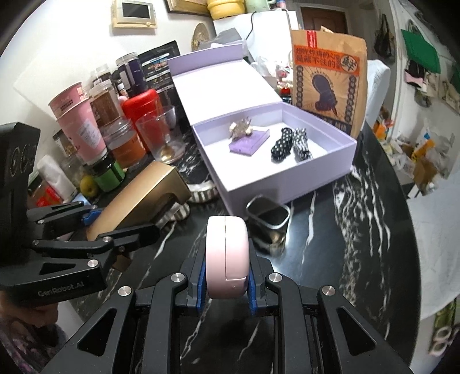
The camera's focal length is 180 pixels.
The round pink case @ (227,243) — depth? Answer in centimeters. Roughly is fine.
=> 8
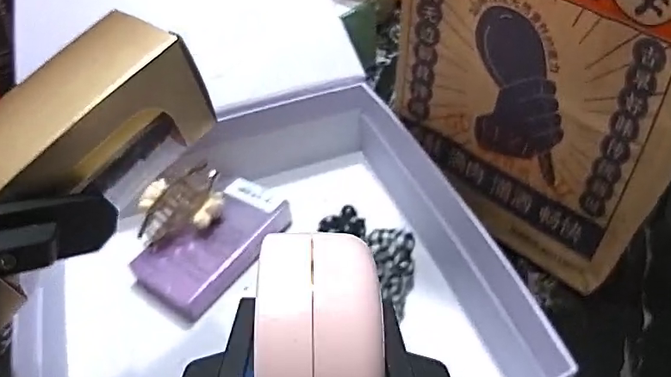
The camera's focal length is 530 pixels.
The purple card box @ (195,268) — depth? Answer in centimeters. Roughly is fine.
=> 28
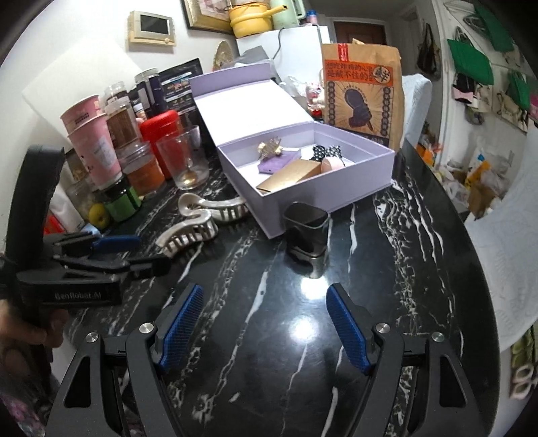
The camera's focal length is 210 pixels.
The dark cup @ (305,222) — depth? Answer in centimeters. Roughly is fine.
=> 20
